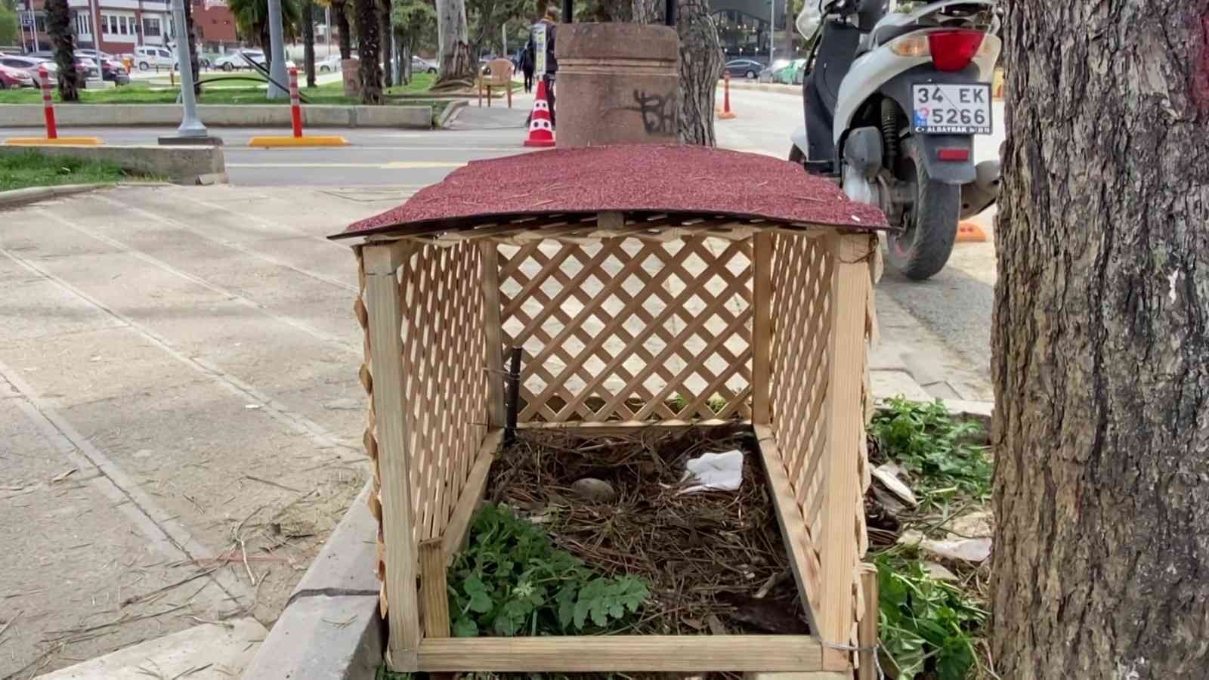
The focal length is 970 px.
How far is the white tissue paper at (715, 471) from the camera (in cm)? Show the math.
Opposite edges: (683, 472), (743, 470)
Physical span ~ 18.4 cm
Span in pixels = sqrt((743 - 683)**2 + (472 - 470)**2) = 60 px
Distance from the camera = focal length * physical span / span in pixels = 970 * 18.4 / 60 = 297.5 cm
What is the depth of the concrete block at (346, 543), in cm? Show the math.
Opposite edges: (370, 481), (295, 595)
Physical span ~ 32.9 cm
Span in pixels = sqrt((370 - 295)**2 + (595 - 481)**2) = 136 px
Distance from the camera = focal length * physical span / span in pixels = 970 * 32.9 / 136 = 234.7 cm
